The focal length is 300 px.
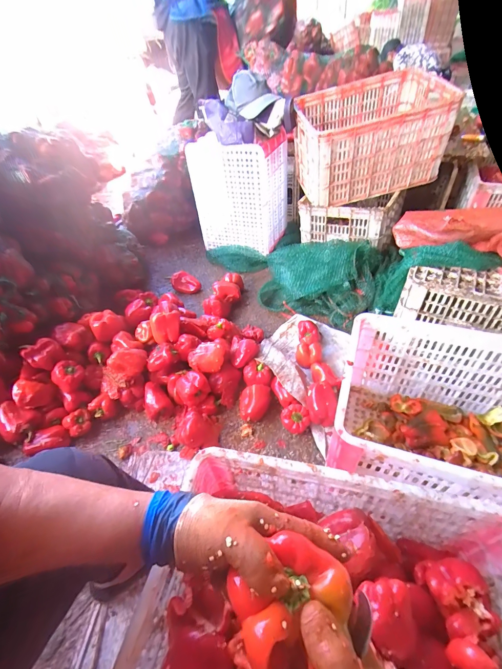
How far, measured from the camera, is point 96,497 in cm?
28.1

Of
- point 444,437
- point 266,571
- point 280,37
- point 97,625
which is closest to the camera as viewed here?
point 266,571

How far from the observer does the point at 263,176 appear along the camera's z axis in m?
1.24

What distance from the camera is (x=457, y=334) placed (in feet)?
2.28

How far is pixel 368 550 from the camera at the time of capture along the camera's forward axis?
474 millimetres

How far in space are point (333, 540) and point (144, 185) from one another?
5.527 ft

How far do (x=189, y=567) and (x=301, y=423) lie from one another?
591 mm

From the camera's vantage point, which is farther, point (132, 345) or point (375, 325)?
point (132, 345)

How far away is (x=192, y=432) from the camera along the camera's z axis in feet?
2.59

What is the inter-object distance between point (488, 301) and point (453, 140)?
1.15m

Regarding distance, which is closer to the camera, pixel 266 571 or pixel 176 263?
pixel 266 571

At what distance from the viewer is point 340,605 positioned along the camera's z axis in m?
0.24

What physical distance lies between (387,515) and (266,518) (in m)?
0.38

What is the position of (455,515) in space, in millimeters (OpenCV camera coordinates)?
(316, 279, 469)

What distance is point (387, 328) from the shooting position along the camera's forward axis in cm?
74.9

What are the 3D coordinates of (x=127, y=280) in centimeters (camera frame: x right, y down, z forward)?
(-52.2, -22.9, 128.6)

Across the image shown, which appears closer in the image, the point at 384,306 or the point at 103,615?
the point at 103,615

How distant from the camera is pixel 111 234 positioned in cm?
126.9

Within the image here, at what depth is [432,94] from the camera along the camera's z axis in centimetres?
121.3

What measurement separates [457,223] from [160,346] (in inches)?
35.96

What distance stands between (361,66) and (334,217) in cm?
101.6

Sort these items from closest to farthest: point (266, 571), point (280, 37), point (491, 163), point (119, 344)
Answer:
1. point (266, 571)
2. point (119, 344)
3. point (491, 163)
4. point (280, 37)

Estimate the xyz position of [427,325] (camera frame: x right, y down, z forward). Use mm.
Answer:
(413, -21, 708)
